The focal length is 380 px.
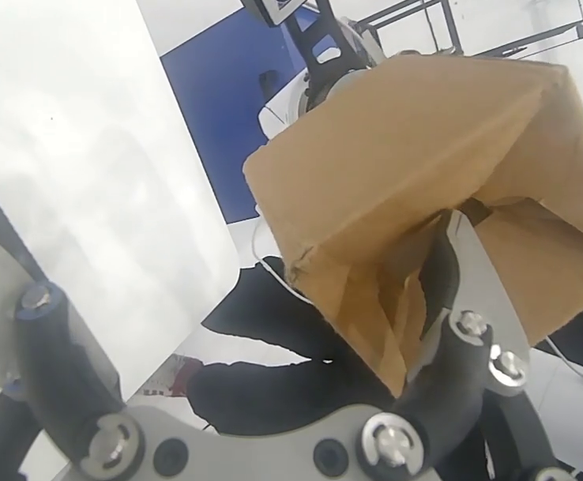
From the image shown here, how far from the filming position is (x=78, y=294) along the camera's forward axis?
0.414 meters

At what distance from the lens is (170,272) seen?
539mm

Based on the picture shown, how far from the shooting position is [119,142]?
1.593ft

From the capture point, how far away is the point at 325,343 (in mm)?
842

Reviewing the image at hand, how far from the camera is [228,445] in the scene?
60 mm

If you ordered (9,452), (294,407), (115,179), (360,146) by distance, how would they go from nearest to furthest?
(9,452), (360,146), (115,179), (294,407)

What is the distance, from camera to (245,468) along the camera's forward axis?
58mm

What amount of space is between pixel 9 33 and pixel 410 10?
72.36 inches

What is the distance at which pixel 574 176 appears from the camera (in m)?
0.108

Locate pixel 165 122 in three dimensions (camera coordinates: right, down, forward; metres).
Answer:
(-0.199, -0.185, 0.568)

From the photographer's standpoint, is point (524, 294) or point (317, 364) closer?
point (524, 294)

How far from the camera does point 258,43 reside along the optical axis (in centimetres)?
66.3

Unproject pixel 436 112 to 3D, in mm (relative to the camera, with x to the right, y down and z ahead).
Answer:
(42, -37, 109)

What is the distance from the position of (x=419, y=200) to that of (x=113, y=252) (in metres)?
0.436

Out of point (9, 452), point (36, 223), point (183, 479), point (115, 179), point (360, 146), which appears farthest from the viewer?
point (115, 179)

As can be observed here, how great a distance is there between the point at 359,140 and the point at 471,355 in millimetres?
68

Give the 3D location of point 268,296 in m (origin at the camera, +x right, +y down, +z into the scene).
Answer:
(-0.052, 0.126, 0.878)

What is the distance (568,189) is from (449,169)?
0.127ft

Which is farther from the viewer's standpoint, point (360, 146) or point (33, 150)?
point (33, 150)

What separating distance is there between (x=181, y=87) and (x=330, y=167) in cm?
73.9

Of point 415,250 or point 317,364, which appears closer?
point 415,250

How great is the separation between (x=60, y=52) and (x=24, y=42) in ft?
0.143

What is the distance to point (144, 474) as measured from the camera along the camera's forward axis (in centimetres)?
5.5
